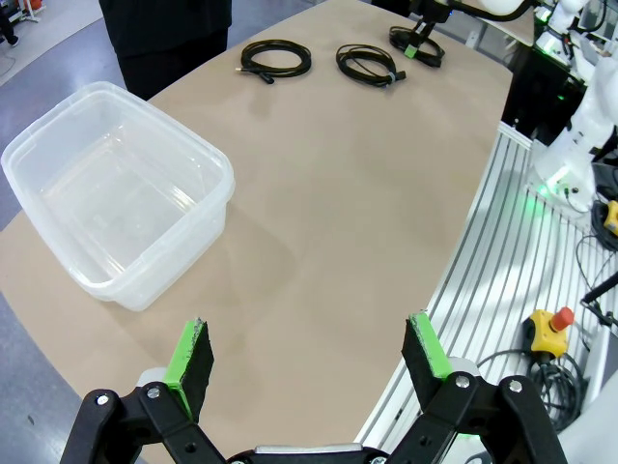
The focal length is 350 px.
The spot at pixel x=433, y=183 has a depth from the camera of 21.7 in.
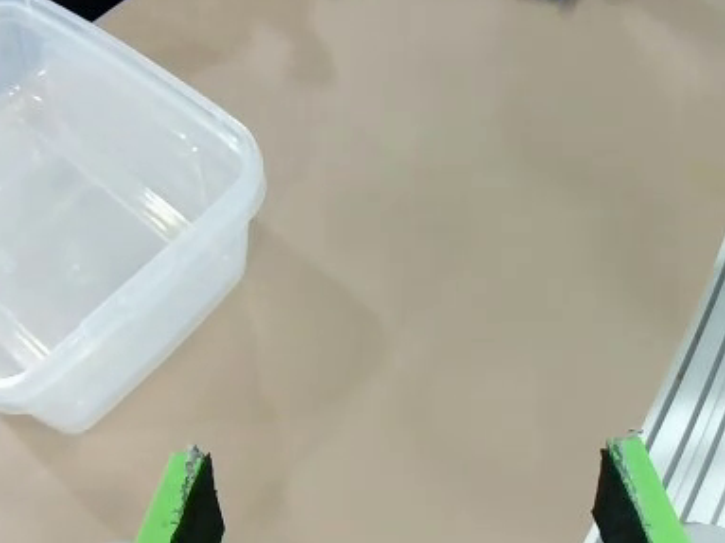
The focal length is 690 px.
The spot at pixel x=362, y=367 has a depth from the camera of 17.2 in.
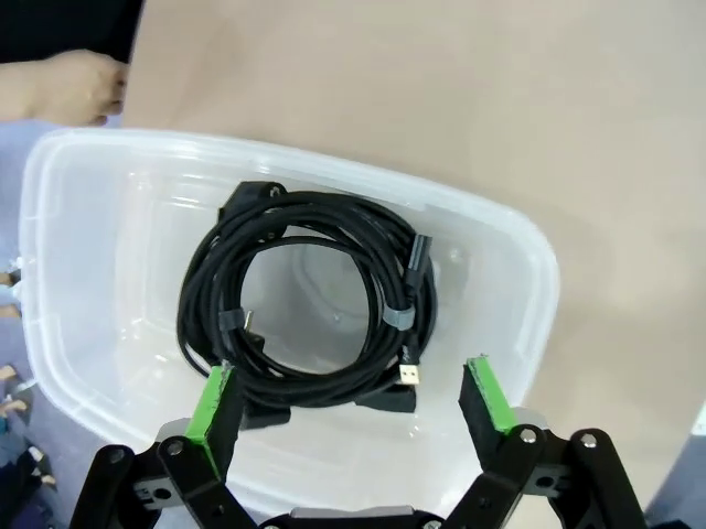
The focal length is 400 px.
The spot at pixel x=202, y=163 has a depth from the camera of 11.4 in.
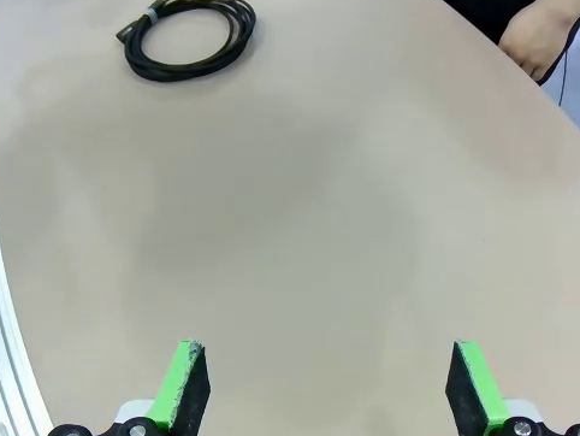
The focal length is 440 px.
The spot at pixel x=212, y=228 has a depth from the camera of 14.3 in.
